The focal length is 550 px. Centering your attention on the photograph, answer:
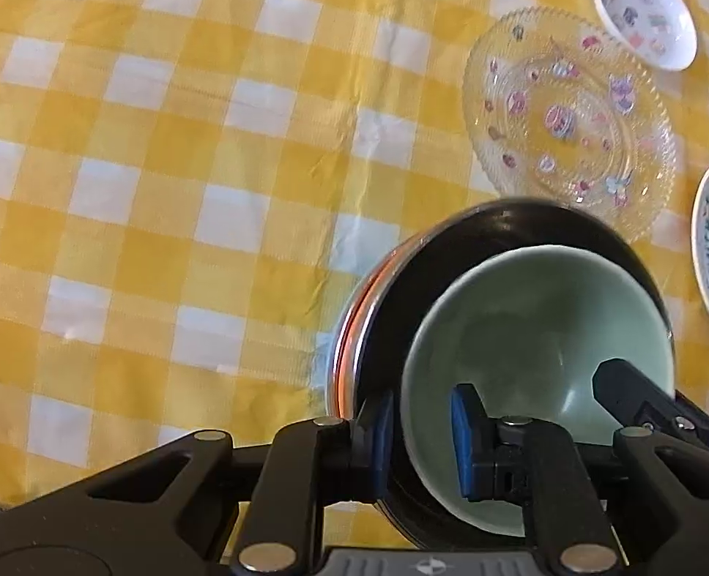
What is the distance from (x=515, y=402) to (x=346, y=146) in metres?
0.14

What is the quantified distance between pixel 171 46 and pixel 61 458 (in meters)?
0.20

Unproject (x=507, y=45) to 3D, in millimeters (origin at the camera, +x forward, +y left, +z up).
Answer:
(283, -85, 140)

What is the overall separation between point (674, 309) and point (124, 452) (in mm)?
312

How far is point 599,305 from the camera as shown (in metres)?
0.17

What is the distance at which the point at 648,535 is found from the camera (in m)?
0.07

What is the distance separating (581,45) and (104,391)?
32.0 cm

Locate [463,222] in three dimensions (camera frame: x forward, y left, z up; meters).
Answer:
(0.154, -0.031, 0.019)

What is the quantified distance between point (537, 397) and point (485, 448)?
8.5 cm

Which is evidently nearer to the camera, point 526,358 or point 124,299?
point 526,358

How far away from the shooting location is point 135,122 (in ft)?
0.76

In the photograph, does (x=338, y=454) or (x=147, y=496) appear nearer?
(x=147, y=496)

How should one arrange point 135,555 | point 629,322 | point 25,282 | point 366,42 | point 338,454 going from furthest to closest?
point 366,42, point 25,282, point 629,322, point 338,454, point 135,555

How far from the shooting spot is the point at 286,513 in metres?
0.07

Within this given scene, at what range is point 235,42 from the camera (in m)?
0.25

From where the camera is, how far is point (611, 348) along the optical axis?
171 millimetres

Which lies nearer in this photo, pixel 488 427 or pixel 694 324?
pixel 488 427

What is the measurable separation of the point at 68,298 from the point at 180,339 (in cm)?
5.5

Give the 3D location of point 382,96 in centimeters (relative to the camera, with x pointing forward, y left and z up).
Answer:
(26.2, -1.3, 9.6)

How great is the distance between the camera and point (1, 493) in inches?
7.93

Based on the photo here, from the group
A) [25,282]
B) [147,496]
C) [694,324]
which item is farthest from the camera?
[694,324]

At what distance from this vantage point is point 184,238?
0.23 m

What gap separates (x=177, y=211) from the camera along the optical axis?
23.5 cm
